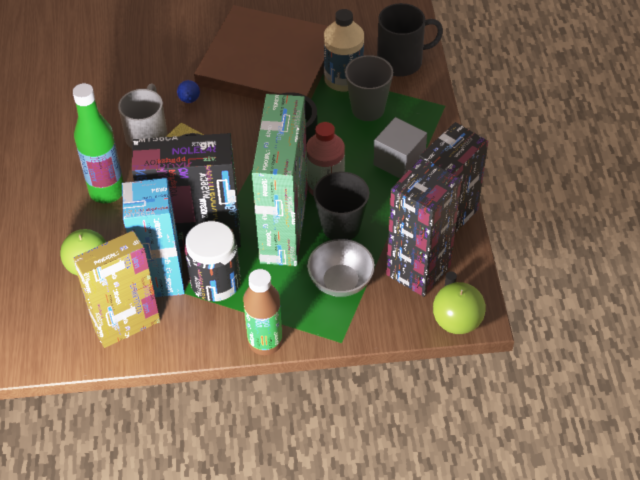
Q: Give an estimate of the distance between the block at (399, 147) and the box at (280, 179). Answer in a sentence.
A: distance from the block at (399, 147) to the box at (280, 179) is roughly 0.30 m
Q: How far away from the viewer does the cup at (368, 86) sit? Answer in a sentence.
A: In camera coordinates, the cup at (368, 86) has a depth of 2.04 m.
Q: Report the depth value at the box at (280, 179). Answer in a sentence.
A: The box at (280, 179) is at a depth of 1.68 m.
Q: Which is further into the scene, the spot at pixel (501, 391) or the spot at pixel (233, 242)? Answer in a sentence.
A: From the camera's viewpoint, the farther of the spot at pixel (501, 391) and the spot at pixel (233, 242) is the spot at pixel (501, 391).
